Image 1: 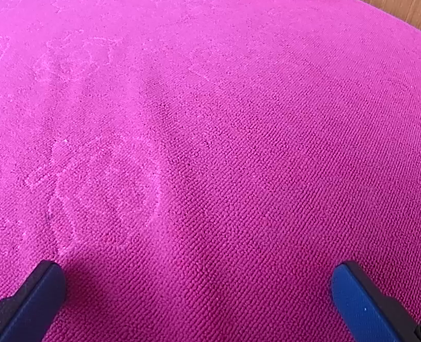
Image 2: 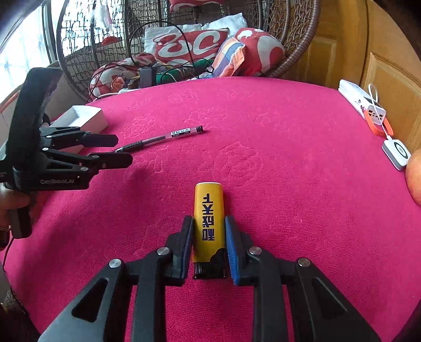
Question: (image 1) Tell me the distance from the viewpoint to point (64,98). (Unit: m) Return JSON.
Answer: {"result_m": 0.168}

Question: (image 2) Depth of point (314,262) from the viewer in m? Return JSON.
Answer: {"result_m": 0.094}

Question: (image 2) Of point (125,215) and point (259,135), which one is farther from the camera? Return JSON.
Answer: {"result": "point (259,135)"}

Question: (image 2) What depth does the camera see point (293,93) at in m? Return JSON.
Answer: {"result_m": 0.262}

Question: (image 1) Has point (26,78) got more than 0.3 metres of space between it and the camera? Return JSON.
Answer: {"result": false}

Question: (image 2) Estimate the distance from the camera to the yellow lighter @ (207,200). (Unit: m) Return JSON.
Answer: {"result_m": 0.123}

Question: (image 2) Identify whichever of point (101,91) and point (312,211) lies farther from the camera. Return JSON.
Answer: {"result": "point (101,91)"}

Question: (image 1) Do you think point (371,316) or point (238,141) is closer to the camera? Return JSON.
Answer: {"result": "point (371,316)"}

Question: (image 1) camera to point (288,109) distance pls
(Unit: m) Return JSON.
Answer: {"result_m": 0.166}

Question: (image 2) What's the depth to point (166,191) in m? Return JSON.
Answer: {"result_m": 0.155}

